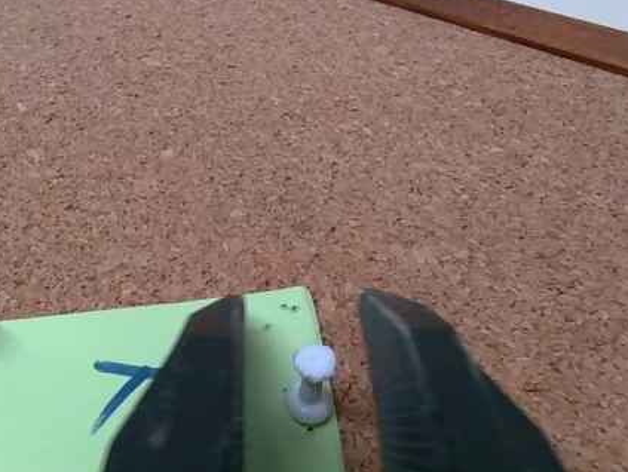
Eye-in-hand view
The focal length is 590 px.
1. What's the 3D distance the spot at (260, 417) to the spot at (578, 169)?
~9.1 centimeters.
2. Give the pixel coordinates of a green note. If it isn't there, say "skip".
(24, 466)
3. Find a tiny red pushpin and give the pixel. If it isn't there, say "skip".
skip
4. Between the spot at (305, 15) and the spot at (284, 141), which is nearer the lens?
The spot at (284, 141).
